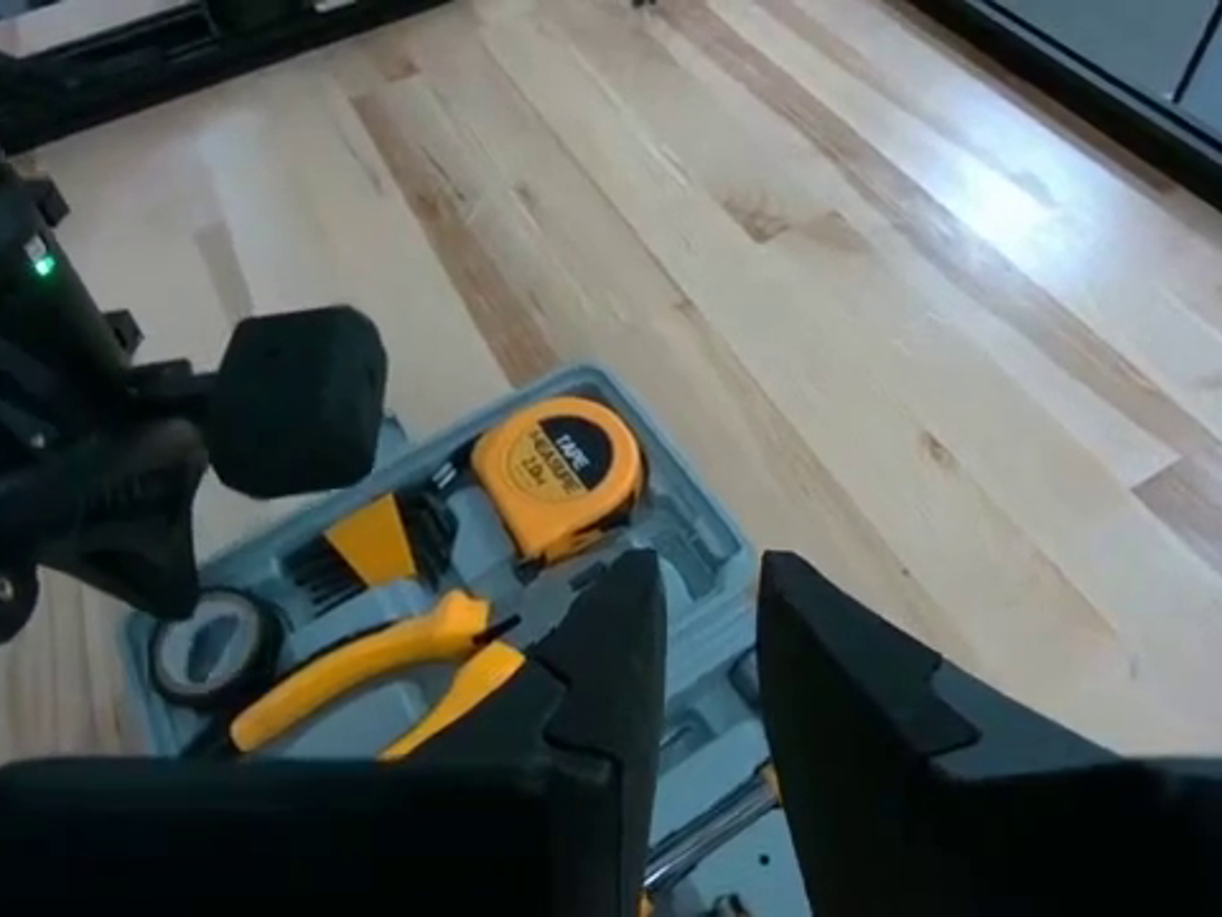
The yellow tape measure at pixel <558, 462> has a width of 0.06 m.
